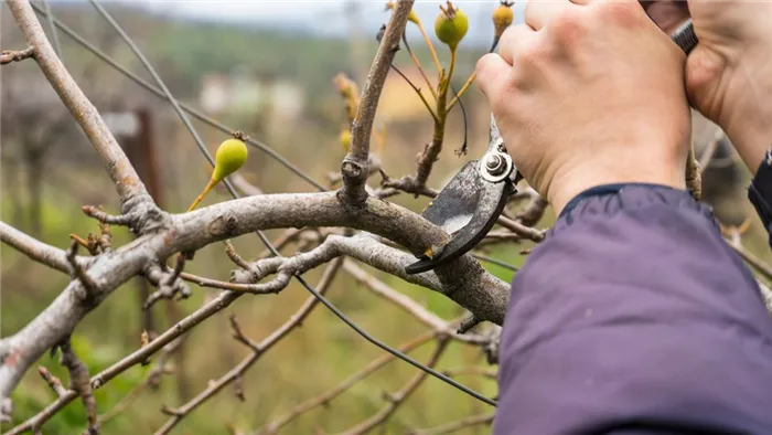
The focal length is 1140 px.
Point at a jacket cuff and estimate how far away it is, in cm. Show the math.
Position in the image: (628, 201)
Opposite edges: (561, 212), (709, 205)
Size in pixels = sqrt((709 - 561)^2 + (212 - 205)^2) = 148 px
Real size ≈ 6.6 cm
Distance from the camera = focal length * real size / size in pixels = 1140 * 6.6 / 148 = 50.8 cm
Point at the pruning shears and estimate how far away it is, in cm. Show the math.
Position in the image: (486, 191)
Opposite edges: (405, 268), (689, 19)
Size in pixels = sqrt((689 - 405)^2 + (268 - 19)^2) = 378 px
Real size ≈ 20.7 cm
Distance from the camera = focal length * real size / size in pixels = 1140 * 20.7 / 378 = 62.4 cm
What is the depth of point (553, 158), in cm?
55.8
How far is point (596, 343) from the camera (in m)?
0.47
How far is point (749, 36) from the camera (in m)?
0.54
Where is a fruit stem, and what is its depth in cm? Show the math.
Position in the image: (430, 46)
Opposite edges: (418, 22), (440, 70)
Size in pixels = sqrt((440 - 418)^2 + (70 - 22)^2) = 53 px
Real size ≈ 3.2 cm
Distance from the camera = focal length * real size / size in pixels = 1140 * 3.2 / 53 = 68.8 cm
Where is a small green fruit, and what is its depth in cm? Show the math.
Position in the image: (225, 162)
Opposite edges: (189, 211), (244, 136)
Size in pixels = sqrt((244 - 189)^2 + (211 - 136)^2) = 93 px
Real size ≈ 5.0 cm
Distance from the camera = focal length * real size / size in pixels = 1140 * 5.0 / 93 = 61.3 cm
